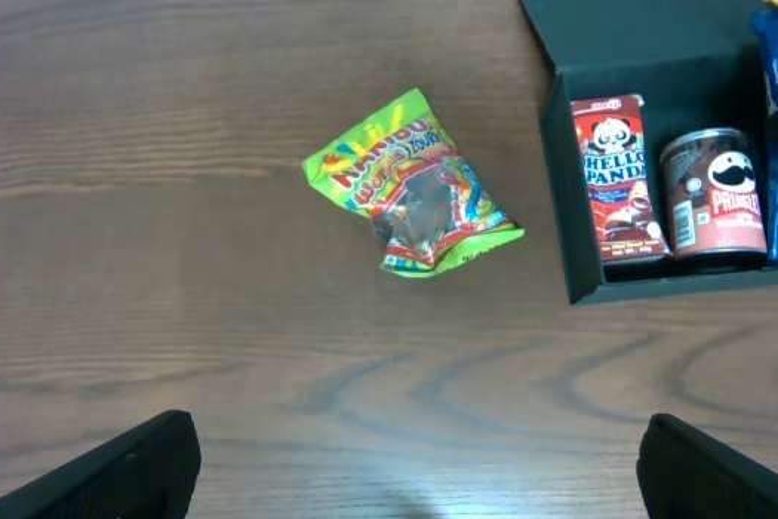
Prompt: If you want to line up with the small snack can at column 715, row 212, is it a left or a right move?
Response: Right, no doubt.

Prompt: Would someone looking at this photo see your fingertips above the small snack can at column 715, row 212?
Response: No.

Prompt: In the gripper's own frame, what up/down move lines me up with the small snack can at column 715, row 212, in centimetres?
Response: It's 5.1 centimetres down.

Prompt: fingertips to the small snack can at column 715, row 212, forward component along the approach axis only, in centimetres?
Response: It's 27.6 centimetres.

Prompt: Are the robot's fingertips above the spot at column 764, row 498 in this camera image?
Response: Yes.

